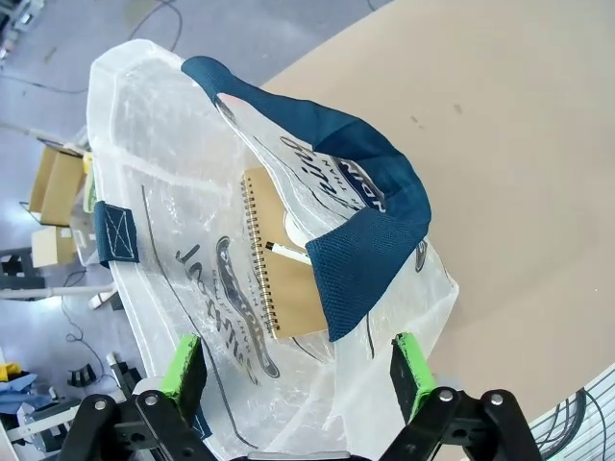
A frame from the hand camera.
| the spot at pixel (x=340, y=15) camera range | 1.37m. |
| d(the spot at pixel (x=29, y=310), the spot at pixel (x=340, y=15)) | 3.29m. |
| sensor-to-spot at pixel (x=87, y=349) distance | 2.07m. |
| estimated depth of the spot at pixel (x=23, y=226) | 2.19m. |
